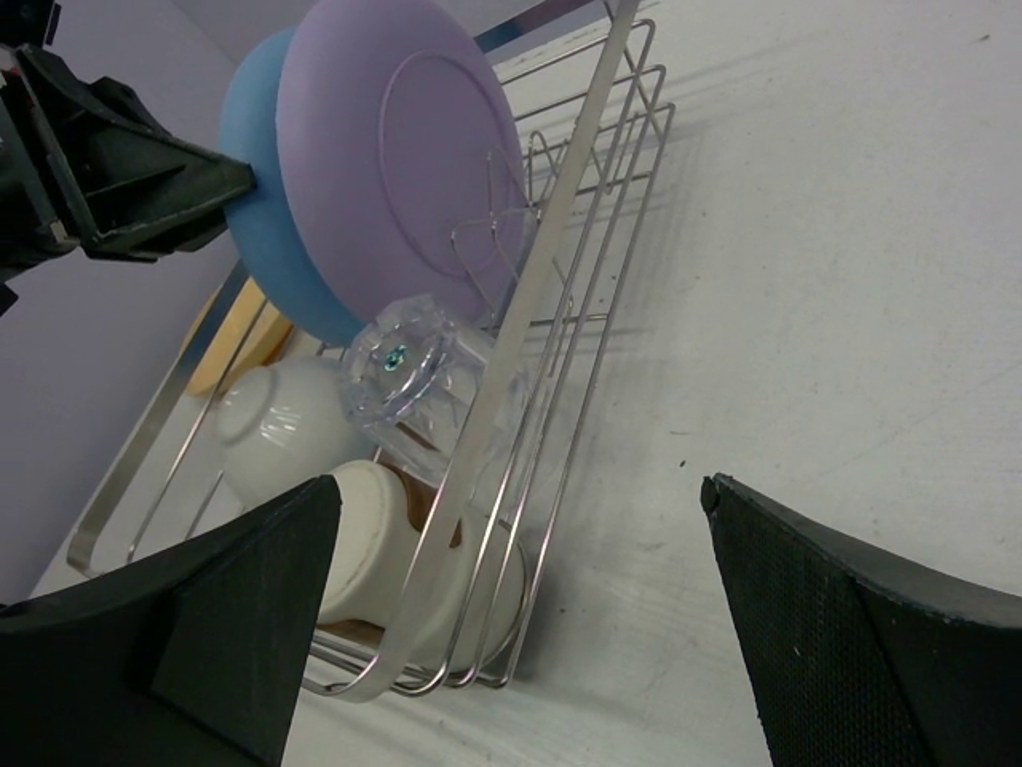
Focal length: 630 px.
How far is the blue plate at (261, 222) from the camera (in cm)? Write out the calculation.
Physical size ≈ 14.9 cm
Edge pixels: (244, 60), (310, 333)
Apparent size = √((310 - 244)² + (333 - 60)²) = 281 px
Distance = focal length · physical size / apparent size = 630 · 14.9 / 281 = 33.4 cm
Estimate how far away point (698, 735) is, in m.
0.24
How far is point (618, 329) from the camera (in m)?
0.37
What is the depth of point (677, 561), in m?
0.28
